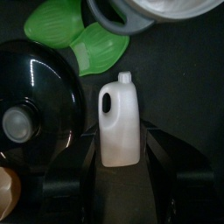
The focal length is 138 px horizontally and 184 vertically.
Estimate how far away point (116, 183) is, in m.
0.178
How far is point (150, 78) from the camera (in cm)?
15.0
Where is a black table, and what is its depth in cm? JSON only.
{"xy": [188, 79], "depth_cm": 15.0}
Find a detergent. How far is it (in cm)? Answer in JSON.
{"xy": [120, 122], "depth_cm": 12.9}
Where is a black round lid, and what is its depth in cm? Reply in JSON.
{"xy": [35, 96], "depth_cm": 13.5}
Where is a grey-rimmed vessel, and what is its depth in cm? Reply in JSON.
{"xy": [153, 10], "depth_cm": 8.6}
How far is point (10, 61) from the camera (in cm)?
12.8
